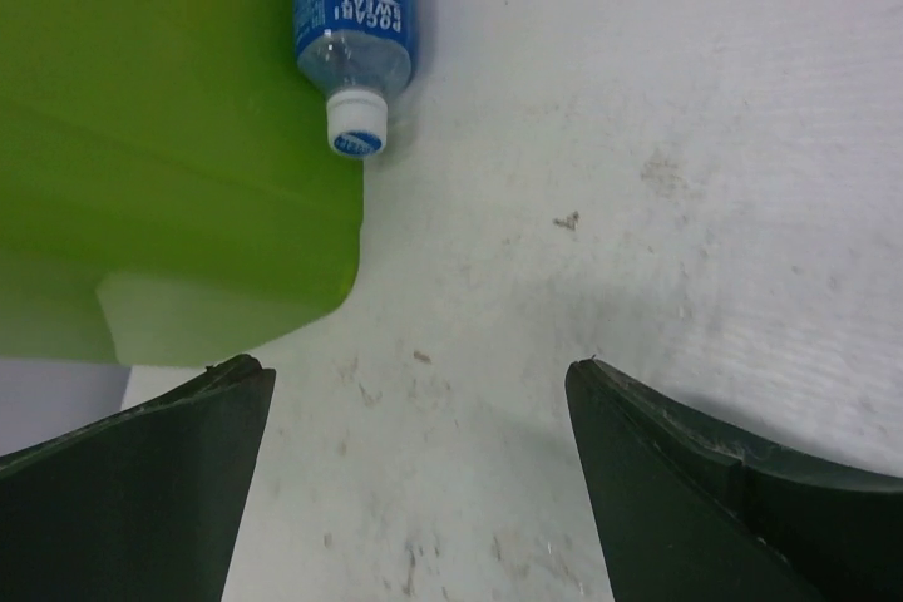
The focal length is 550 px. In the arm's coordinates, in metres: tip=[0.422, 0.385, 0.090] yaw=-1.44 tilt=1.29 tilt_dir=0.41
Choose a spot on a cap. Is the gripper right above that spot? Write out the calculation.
Cap: pixel (356, 107)
Spot straight below the gripper: (563, 393)
Gap right in the picture: about -0.083 m
Gap up in the picture: about 0.148 m
Picture right, in the arm's axes = (cos(yaw), sin(yaw)) = (cos(-1.44), sin(-1.44)) = (0.130, -0.991)
Picture up, in the arm's axes = (-sin(yaw), cos(yaw)) = (0.991, 0.130)
Move = gap right * picture right + gap up * picture up = -0.083 * (0.130, -0.991) + 0.148 * (0.991, 0.130) = (0.136, 0.101) m
New position = tip + move = (0.422, 0.385) + (0.136, 0.101) = (0.558, 0.486) m
Distance to move = sqrt(0.136^2 + 0.101^2) = 0.169 m
Lined up (within 0.02 m)? 0.169 >= 0.02, so no
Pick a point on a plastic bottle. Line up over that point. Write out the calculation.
Plastic bottle: pixel (353, 31)
Spot straight below the gripper: (563, 393)
Gap right in the picture: about -0.073 m
Gap up in the picture: about 0.181 m
Picture right, in the arm's axes = (cos(yaw), sin(yaw)) = (cos(-1.44), sin(-1.44)) = (0.130, -0.991)
Picture up, in the arm's axes = (-sin(yaw), cos(yaw)) = (0.991, 0.130)
Move = gap right * picture right + gap up * picture up = -0.073 * (0.130, -0.991) + 0.181 * (0.991, 0.130) = (0.170, 0.096) m
New position = tip + move = (0.422, 0.385) + (0.170, 0.096) = (0.592, 0.481) m
Distance to move = sqrt(0.170^2 + 0.096^2) = 0.195 m
Lined up before moving (within 0.02 m)? 0.195 >= 0.02, so no
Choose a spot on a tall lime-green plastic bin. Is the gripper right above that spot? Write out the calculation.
Tall lime-green plastic bin: pixel (132, 200)
Spot straight below the gripper: (563, 393)
Gap right in the picture: about -0.124 m
Gap up in the picture: about 0.080 m
Picture right, in the arm's axes = (cos(yaw), sin(yaw)) = (cos(-1.44), sin(-1.44)) = (0.130, -0.991)
Picture up, in the arm's axes = (-sin(yaw), cos(yaw)) = (0.991, 0.130)
Move = gap right * picture right + gap up * picture up = -0.124 * (0.130, -0.991) + 0.080 * (0.991, 0.130) = (0.063, 0.133) m
New position = tip + move = (0.422, 0.385) + (0.063, 0.133) = (0.485, 0.518) m
Distance to move = sqrt(0.063^2 + 0.133^2) = 0.147 m
Lined up (within 0.02 m)? 0.147 >= 0.02, so no
